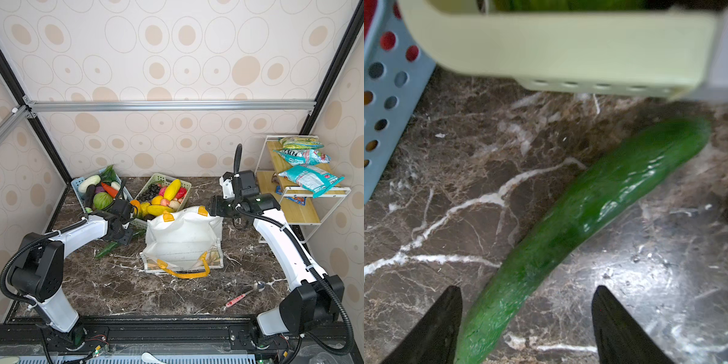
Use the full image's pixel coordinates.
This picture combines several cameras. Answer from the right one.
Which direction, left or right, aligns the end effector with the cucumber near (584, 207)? right
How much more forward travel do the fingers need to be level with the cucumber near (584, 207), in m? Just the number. 0.024
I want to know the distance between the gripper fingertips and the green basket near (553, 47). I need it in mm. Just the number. 93
